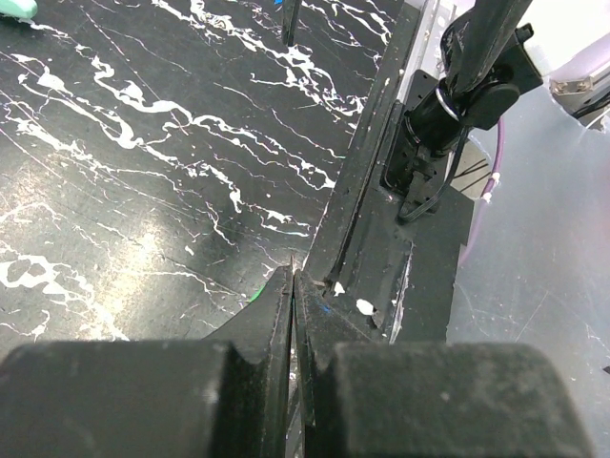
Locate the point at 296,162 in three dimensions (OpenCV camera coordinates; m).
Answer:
(-0.001, -0.067, 0.361)

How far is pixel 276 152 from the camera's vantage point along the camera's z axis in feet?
1.171

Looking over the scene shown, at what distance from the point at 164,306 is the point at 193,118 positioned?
0.561ft

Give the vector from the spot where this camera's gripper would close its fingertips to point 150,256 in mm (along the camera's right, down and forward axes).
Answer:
(-109, 0, 130)

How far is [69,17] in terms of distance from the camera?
331mm

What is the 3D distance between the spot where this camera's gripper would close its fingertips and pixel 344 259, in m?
0.201

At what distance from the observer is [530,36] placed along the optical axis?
0.950 ft

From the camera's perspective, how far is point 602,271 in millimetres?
470

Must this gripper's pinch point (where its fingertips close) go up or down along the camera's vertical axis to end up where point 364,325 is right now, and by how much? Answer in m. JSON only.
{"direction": "down", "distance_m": 0.063}

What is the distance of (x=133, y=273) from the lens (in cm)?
27.1

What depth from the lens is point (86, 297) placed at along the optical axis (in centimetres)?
25.4

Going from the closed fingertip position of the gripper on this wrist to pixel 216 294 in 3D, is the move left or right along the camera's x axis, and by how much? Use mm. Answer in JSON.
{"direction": "left", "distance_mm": 60}

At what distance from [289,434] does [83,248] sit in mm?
223

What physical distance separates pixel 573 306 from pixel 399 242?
9.28 inches

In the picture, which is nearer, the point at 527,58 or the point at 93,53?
the point at 527,58

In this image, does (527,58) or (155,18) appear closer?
(527,58)

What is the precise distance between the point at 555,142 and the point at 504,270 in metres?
0.270

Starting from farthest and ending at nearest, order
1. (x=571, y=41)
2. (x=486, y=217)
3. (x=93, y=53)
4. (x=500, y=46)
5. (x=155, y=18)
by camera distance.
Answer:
(x=486, y=217), (x=155, y=18), (x=93, y=53), (x=571, y=41), (x=500, y=46)

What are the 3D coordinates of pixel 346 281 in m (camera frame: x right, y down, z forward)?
(0.043, 0.045, 0.335)

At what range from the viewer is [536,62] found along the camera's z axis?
0.301 metres

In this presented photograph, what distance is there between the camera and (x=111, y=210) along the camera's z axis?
0.282m

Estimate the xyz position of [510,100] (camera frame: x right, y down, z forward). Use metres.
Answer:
(0.189, -0.117, 0.328)

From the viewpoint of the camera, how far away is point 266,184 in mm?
339

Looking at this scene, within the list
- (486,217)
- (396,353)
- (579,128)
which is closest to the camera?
(396,353)

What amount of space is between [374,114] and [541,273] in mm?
267

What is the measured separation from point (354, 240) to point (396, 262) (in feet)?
0.153

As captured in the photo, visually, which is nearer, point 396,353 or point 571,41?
point 396,353
